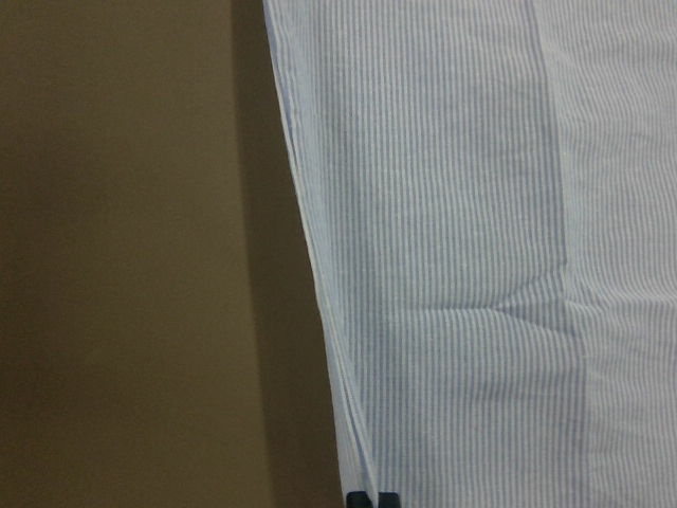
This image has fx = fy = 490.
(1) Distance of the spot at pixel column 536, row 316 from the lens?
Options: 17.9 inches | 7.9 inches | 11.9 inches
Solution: 7.9 inches
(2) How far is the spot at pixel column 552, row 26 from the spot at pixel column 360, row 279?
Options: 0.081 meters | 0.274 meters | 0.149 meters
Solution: 0.149 meters
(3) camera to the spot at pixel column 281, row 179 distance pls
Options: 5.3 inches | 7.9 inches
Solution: 7.9 inches
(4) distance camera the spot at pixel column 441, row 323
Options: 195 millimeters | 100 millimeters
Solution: 195 millimeters
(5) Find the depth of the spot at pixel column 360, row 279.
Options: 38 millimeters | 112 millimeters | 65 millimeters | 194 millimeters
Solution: 194 millimeters
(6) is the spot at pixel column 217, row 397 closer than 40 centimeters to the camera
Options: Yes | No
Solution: Yes
